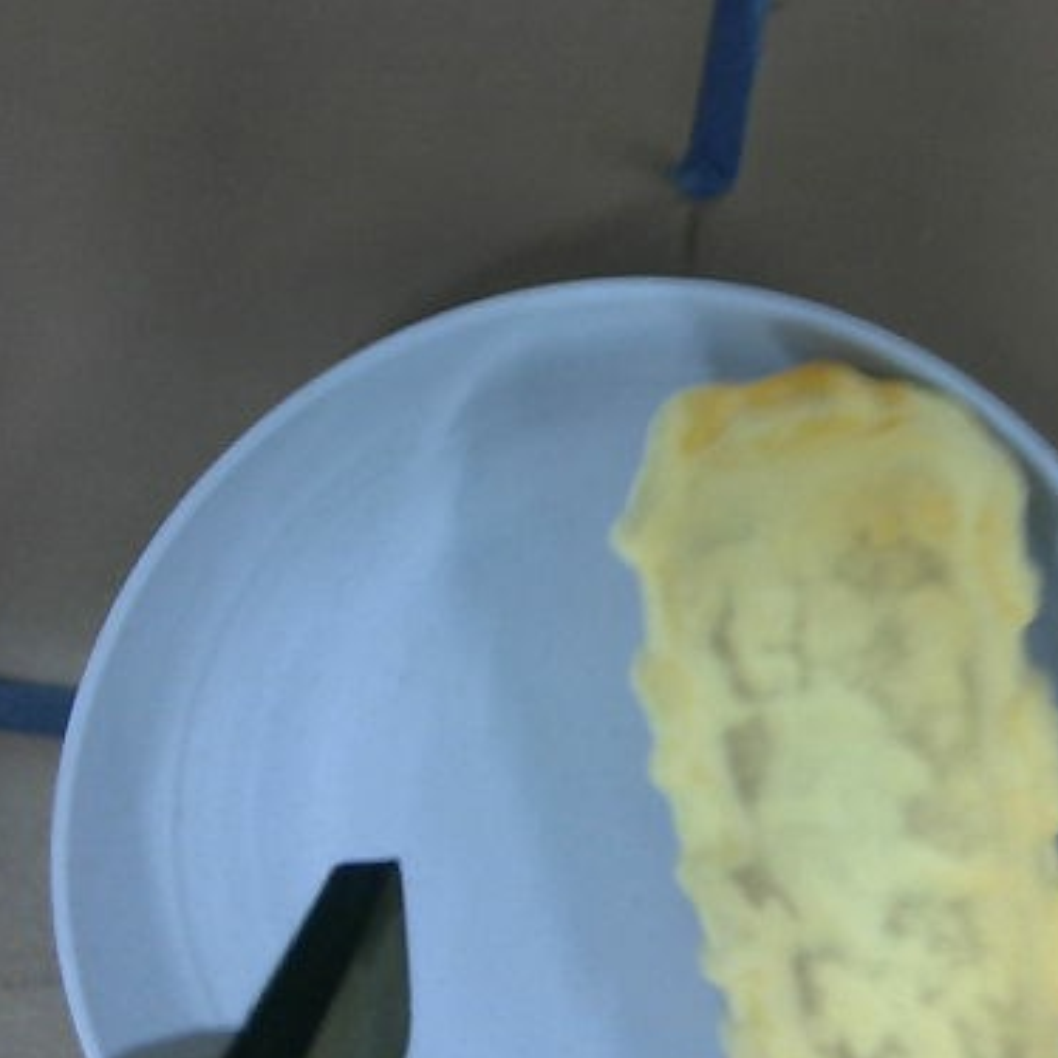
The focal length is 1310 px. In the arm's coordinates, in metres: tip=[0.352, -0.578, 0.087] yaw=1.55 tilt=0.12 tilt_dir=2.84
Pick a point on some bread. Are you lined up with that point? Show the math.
Bread: at (858, 765)
Where the gripper would land: (768, 784)
Error right in the picture ≈ 0.014 m
Error up in the picture ≈ 0.003 m
Picture right, in the arm's axes = (cos(yaw), sin(yaw)) = (cos(1.55), sin(1.55)) = (0.021, 1.000)
Picture up, in the arm's axes = (-sin(yaw), cos(yaw)) = (-1.000, 0.021)
Move = error right × picture right + error up × picture up = 0.014 × (0.021, 1.000) + 0.003 × (-1.000, 0.021) = (-0.003, 0.014) m
Target = tip + move = (0.352, -0.578) + (-0.003, 0.014) = (0.349, -0.564) m
Distance to move = √((-0.003)² + 0.014²) = 0.014 m
Lined up (within 0.02 m)? 0.014 < 0.02, so yes
